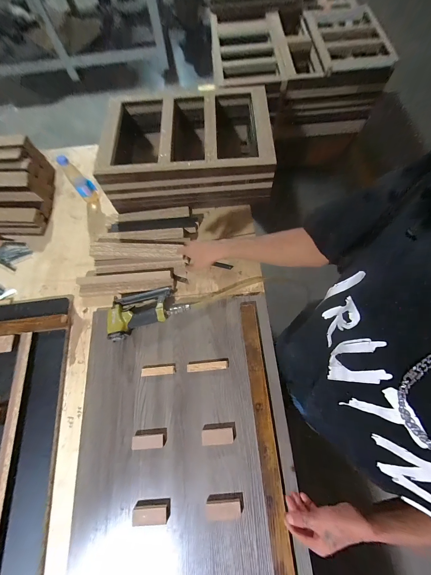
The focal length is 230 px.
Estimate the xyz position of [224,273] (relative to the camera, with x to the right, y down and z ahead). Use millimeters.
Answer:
(30, -47, 789)

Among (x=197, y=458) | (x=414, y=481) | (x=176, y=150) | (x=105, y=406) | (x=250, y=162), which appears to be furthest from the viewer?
(x=176, y=150)

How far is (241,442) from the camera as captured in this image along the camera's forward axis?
0.59m

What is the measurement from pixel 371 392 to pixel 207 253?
0.39 meters

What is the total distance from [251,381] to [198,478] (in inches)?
10.21

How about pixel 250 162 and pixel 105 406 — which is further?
pixel 250 162

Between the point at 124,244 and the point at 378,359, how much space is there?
2.421 ft

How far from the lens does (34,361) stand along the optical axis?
0.70 m

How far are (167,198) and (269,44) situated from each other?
5.661 feet

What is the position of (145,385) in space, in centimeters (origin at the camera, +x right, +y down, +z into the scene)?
(-20.2, 28.1, 65.9)

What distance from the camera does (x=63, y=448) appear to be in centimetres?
61.8

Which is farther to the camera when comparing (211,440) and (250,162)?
(250,162)

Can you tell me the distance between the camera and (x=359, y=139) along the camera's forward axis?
0.69 m

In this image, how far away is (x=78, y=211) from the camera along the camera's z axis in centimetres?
91.0

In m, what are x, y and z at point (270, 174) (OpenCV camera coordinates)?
(0.182, -0.372, 0.758)

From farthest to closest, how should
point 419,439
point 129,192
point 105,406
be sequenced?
point 129,192
point 105,406
point 419,439

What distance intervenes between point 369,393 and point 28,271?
1017mm

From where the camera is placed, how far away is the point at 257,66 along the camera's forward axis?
166.1 centimetres

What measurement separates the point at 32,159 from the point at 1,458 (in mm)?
961

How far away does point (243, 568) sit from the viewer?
0.51 metres

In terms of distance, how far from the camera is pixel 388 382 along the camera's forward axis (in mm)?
224

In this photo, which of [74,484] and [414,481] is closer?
[414,481]

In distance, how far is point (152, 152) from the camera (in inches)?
40.73
